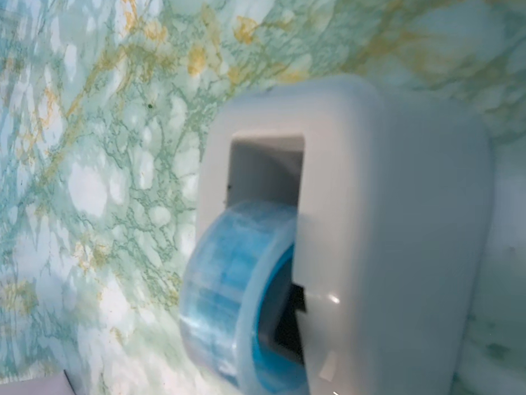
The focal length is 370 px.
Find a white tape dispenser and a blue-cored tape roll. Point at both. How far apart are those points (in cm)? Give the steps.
White tape dispenser: at (346, 178), depth: about 6.5 cm
Blue-cored tape roll: at (238, 276), depth: about 7.2 cm
Gap across the image: about 2.5 cm
Depth gap = 7.2 - 6.5 = 0.7 cm
Distance = sqrt(gap across the image^2 + depth gap^2) = sqrt(2.5^2 + 0.7^2) = 2.6 cm
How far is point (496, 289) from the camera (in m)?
0.090
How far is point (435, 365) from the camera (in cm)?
8.9
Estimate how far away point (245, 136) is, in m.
0.084
